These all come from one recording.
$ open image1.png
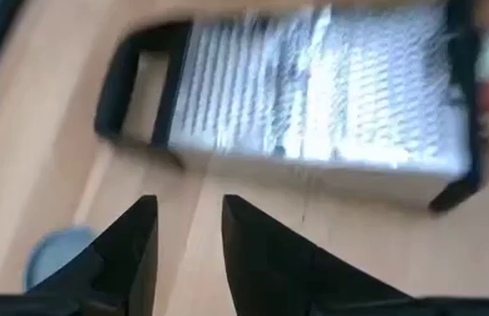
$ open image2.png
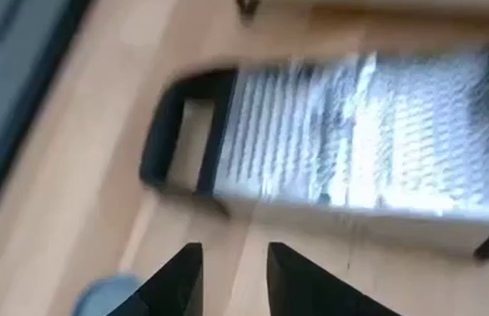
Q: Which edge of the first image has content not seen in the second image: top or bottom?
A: bottom
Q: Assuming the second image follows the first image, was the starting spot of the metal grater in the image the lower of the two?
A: no
